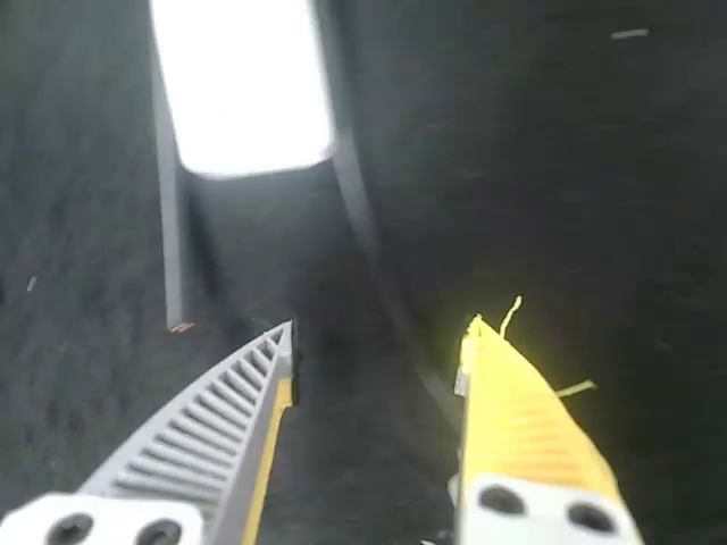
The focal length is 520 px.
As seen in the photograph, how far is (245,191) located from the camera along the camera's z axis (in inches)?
5.23

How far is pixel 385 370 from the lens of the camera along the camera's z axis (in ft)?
0.458

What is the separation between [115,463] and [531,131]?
12.3 centimetres

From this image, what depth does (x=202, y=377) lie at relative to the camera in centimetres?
10.2

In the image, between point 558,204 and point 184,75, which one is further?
point 558,204

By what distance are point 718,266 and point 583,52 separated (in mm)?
70

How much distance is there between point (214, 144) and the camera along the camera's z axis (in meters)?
0.118

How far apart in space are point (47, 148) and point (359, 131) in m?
0.079

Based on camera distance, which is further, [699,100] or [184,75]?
[699,100]

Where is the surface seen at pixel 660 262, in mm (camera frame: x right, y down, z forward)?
(85, -1, 142)

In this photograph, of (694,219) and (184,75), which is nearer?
(184,75)

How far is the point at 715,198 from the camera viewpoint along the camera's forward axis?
142 mm

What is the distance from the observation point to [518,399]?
0.098m

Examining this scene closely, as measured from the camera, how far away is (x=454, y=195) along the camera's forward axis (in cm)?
13.8

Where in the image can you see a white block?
[244, 85]

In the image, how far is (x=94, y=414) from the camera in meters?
0.137

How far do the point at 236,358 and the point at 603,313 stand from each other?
100 mm

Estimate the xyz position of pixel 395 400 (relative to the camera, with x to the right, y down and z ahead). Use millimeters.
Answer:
(12, 37, 141)
